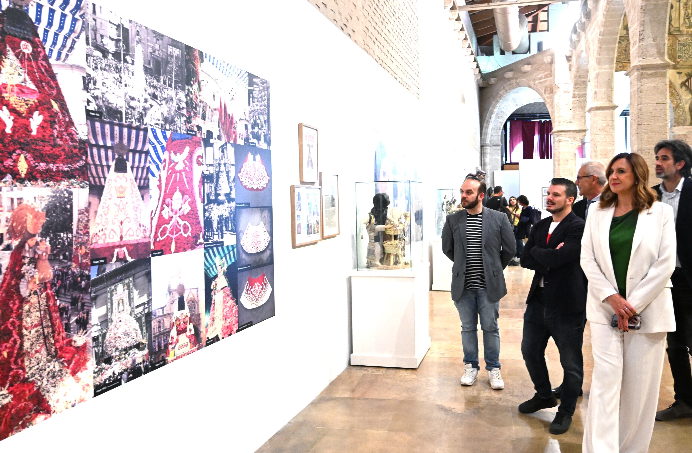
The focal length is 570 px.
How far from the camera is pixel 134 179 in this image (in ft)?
7.47

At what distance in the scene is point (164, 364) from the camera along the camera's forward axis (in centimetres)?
252

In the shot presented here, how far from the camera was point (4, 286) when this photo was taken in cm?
174

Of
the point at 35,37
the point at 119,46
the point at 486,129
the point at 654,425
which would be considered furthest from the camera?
the point at 486,129

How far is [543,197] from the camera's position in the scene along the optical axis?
14921 mm

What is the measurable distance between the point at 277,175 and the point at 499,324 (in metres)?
4.05

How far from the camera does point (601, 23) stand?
11565 millimetres

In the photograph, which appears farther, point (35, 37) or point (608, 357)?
point (608, 357)

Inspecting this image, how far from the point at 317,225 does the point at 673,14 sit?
9.43 meters

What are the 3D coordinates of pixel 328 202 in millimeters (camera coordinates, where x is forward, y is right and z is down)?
(4559, -136, -196)

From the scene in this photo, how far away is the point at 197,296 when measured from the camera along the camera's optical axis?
2.74 meters

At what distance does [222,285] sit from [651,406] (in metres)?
2.25

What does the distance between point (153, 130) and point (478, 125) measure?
812 inches

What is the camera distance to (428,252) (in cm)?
945

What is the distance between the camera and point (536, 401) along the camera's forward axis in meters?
3.85

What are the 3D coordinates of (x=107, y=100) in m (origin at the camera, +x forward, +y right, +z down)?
(2.16, -0.89, -0.47)

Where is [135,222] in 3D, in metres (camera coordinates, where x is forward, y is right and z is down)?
(2.30, -0.83, -0.02)

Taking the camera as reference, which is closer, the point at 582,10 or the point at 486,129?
the point at 582,10

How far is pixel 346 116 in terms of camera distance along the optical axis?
507 cm

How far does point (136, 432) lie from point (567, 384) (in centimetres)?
255

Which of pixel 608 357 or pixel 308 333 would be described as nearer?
pixel 608 357

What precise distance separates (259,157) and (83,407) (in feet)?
5.64

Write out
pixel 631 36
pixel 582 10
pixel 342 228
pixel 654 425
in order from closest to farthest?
1. pixel 654 425
2. pixel 342 228
3. pixel 631 36
4. pixel 582 10
